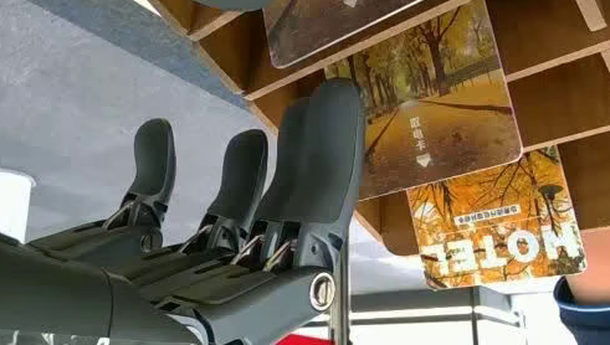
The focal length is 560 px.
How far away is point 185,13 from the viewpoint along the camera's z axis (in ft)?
0.558

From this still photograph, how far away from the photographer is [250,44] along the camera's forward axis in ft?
0.611

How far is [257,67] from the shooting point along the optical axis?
0.600ft

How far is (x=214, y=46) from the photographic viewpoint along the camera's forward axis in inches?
6.88
